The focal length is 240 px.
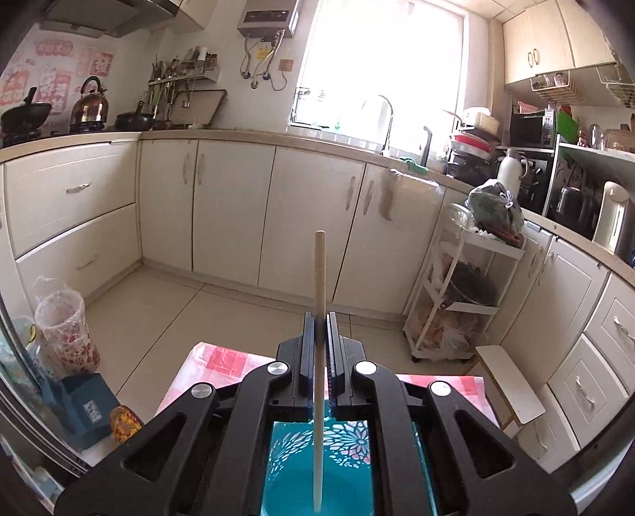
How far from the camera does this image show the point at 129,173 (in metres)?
0.909

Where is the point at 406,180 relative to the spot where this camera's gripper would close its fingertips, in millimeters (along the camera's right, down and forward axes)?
(323, -310, 664)

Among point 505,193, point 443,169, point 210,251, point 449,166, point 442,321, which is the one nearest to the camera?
point 505,193

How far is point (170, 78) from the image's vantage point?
1069mm

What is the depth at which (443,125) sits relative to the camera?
4.277 ft

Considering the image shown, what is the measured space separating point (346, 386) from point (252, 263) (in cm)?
110.7

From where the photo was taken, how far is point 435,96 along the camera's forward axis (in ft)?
4.066

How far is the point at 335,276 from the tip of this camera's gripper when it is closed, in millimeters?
1002

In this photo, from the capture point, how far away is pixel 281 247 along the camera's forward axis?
3.575ft

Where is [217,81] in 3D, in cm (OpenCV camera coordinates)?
(-65.6, -118.2, 121.9)

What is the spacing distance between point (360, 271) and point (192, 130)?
101.2 cm

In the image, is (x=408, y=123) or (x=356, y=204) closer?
(x=356, y=204)

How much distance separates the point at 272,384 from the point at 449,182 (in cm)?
108.6

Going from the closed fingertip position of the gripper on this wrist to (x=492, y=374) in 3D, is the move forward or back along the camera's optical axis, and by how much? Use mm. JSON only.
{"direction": "forward", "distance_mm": 458}

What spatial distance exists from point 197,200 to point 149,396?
33.78 inches

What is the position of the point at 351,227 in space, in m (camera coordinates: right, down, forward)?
(0.151, -0.129, 1.027)

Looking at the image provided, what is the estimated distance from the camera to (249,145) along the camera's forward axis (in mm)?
917

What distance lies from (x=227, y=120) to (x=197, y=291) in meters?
1.085

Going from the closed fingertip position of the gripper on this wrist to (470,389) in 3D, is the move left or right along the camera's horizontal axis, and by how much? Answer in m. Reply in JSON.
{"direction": "right", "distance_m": 0.291}

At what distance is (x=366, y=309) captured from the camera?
1.194m

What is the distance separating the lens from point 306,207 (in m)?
1.010

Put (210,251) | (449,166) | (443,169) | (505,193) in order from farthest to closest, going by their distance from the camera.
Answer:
1. (443,169)
2. (449,166)
3. (210,251)
4. (505,193)

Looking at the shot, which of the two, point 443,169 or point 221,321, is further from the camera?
point 443,169

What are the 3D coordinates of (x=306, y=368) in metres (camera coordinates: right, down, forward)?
(-0.003, 0.040, 0.083)

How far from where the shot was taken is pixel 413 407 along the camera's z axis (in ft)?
0.210

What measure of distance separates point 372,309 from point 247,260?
659 mm

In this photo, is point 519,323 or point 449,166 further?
point 449,166
